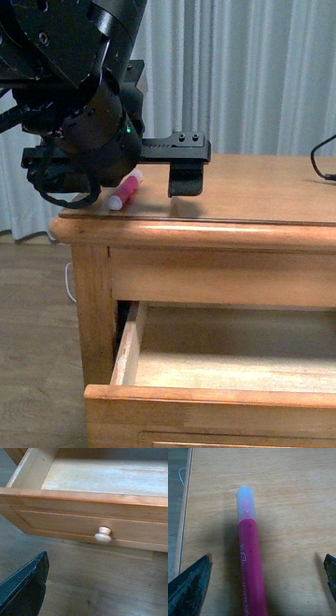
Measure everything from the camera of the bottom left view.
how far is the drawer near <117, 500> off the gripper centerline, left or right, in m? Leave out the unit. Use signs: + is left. +0.002
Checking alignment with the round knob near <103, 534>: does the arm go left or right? left
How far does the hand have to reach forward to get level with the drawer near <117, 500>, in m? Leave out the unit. 0.142
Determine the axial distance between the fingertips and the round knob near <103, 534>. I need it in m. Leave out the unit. 0.165
